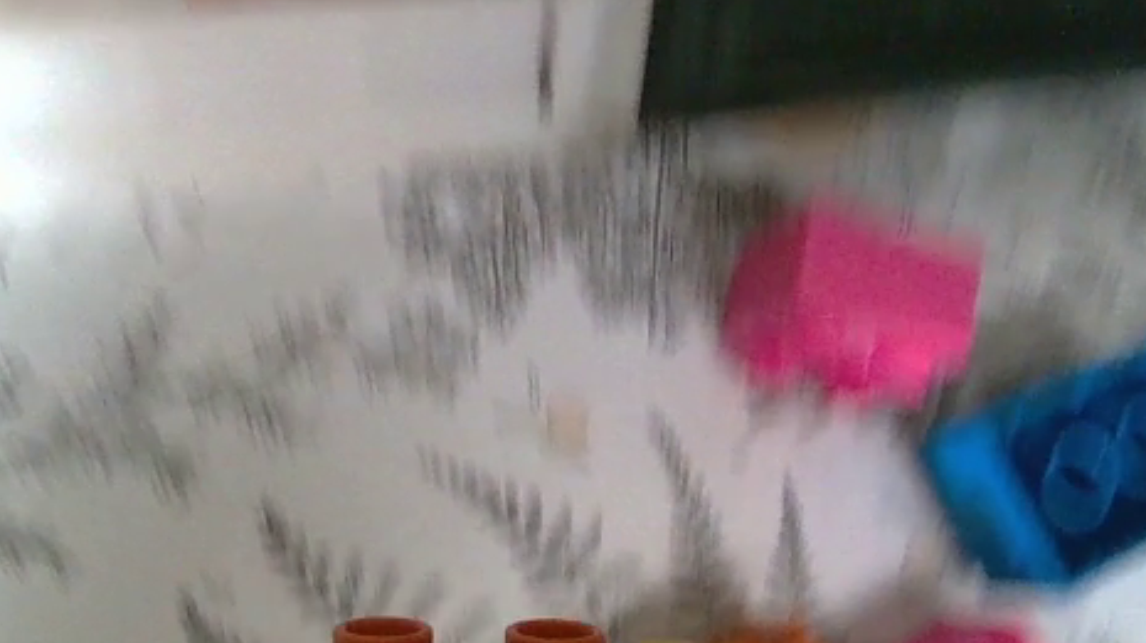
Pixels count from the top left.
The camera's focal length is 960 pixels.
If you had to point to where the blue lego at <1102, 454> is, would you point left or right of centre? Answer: Right
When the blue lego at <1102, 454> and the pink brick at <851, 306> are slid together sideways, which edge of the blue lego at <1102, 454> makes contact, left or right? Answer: Left
